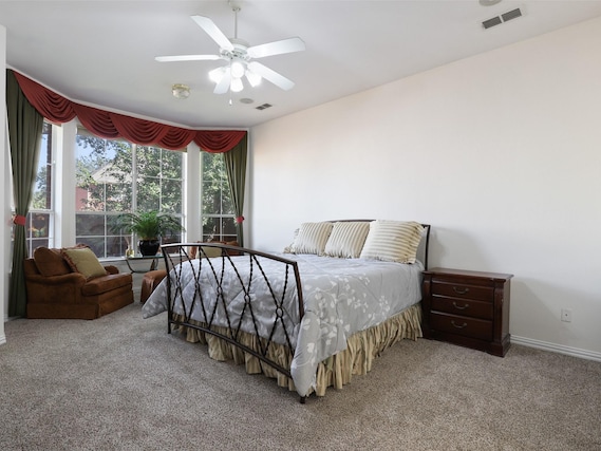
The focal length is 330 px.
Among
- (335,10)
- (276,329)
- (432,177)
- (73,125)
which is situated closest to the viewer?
(276,329)

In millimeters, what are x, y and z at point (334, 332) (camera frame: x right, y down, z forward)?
(199, 630, 1941)

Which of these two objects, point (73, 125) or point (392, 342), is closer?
point (392, 342)

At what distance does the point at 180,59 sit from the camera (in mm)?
2452

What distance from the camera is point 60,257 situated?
3660 millimetres

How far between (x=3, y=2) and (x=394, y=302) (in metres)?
3.74

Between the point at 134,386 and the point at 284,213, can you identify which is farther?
the point at 284,213

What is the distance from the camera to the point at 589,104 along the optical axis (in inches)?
102

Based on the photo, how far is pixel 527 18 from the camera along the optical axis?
2577 mm

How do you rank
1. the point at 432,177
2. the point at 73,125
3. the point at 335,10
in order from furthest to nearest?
the point at 73,125, the point at 432,177, the point at 335,10

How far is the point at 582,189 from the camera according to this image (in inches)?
102

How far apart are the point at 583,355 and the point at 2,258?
480 cm

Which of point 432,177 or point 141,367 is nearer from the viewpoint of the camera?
point 141,367

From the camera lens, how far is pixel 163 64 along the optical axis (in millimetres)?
3352

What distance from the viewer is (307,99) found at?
4333 millimetres

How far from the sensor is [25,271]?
3490 mm

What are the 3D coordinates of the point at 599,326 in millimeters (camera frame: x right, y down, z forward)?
(2265, 769, 2508)

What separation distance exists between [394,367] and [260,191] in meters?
3.66

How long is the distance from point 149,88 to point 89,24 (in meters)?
1.25

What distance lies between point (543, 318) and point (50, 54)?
505cm

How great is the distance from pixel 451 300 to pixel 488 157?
1.37 meters

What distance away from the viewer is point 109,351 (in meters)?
2.61

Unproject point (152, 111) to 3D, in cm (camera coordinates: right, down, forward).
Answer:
(-214, -165, 475)
